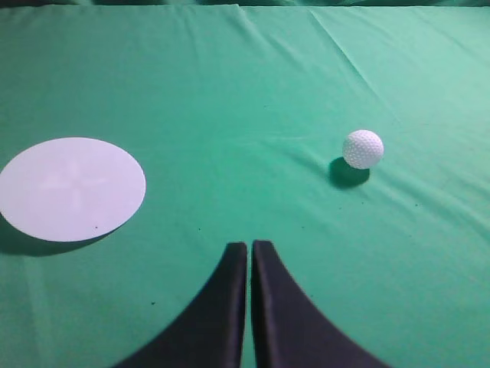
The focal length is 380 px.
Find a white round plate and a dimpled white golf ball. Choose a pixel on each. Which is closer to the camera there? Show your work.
White round plate: at (70, 189), depth ≈ 32.6 cm
Dimpled white golf ball: at (363, 151), depth ≈ 36.7 cm
Compare the depths: 32.6 < 36.7
Closer to the camera: white round plate
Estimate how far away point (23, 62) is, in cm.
47.2
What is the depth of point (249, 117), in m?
0.438
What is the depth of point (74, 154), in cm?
35.4
